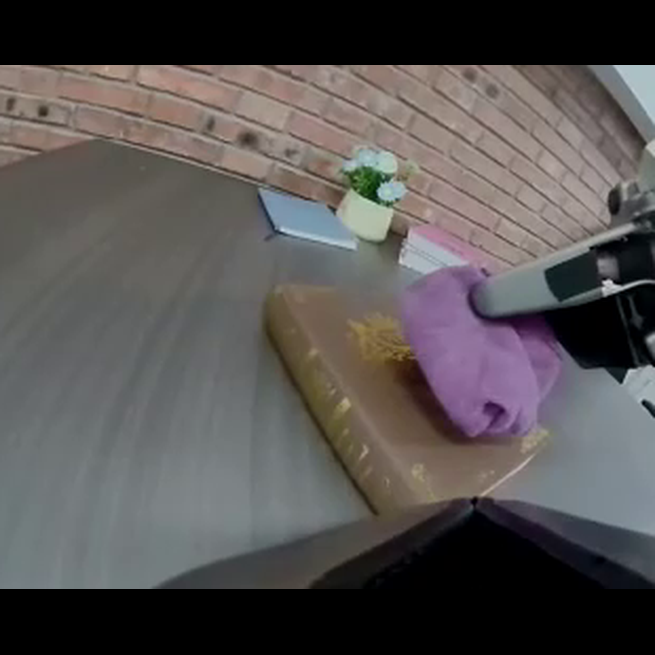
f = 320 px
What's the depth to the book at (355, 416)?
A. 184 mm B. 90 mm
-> A. 184 mm
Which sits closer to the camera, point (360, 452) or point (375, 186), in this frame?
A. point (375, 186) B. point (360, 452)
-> B. point (360, 452)
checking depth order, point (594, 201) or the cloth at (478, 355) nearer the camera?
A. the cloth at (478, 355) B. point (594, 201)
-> A. the cloth at (478, 355)
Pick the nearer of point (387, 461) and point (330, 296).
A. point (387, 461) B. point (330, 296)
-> A. point (387, 461)
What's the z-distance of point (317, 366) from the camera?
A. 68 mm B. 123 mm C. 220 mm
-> C. 220 mm
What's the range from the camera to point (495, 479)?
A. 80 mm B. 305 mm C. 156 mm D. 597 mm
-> C. 156 mm
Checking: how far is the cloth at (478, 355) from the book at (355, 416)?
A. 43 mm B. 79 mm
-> B. 79 mm
